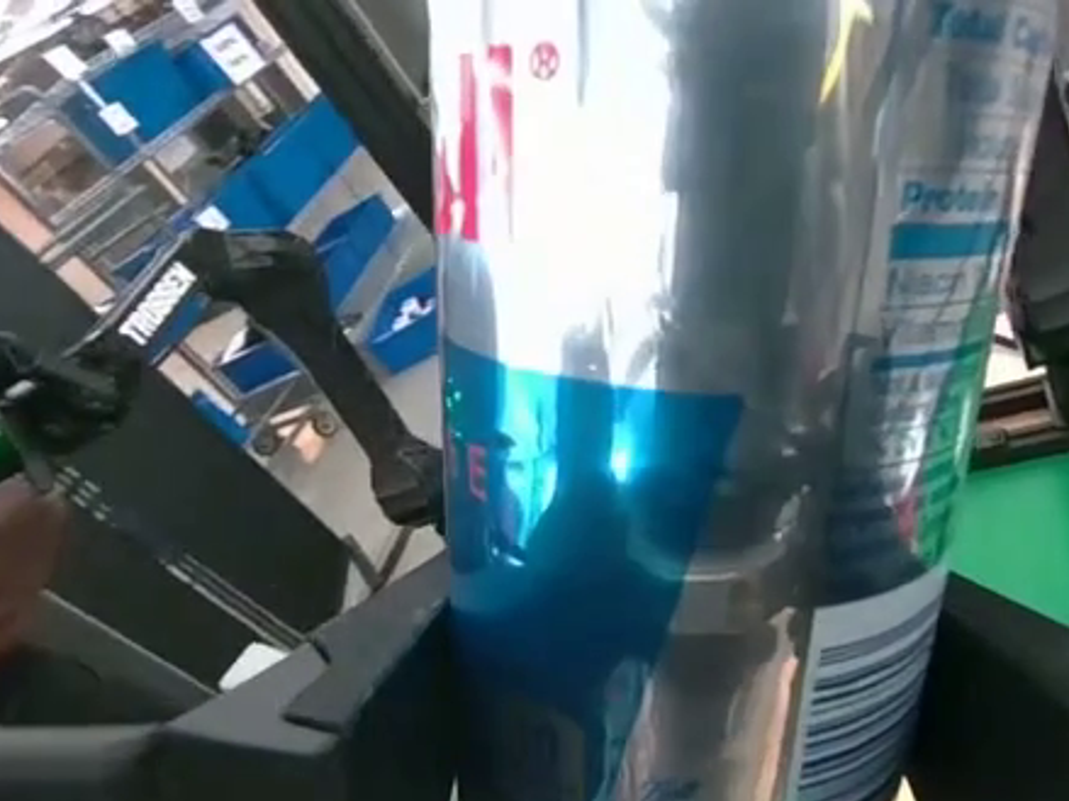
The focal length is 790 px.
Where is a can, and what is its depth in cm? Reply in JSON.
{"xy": [729, 166], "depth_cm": 5.6}
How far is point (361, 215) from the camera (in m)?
4.141
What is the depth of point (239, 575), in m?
2.159
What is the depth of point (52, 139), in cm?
307.9
